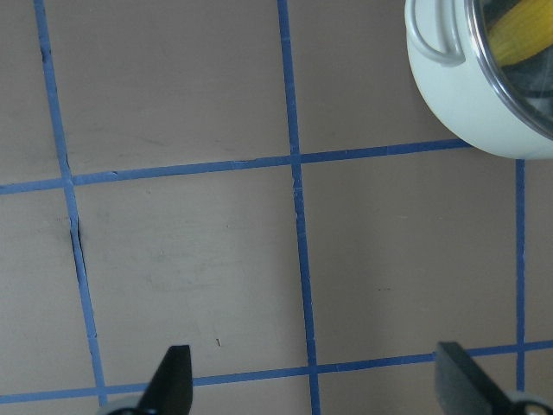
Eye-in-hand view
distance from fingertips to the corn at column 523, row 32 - 326 mm
